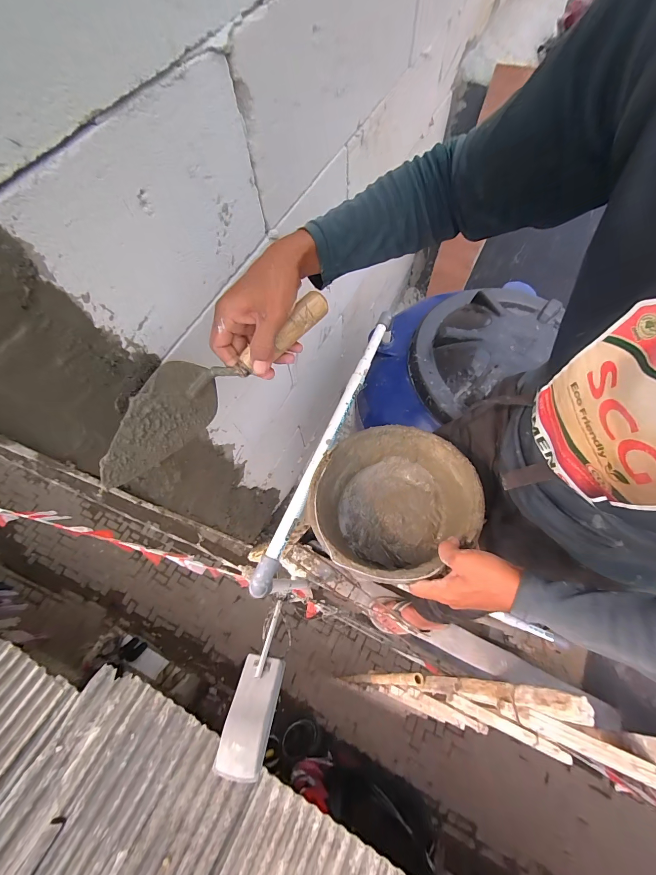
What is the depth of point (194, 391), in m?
0.344
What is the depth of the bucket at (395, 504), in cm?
52.2
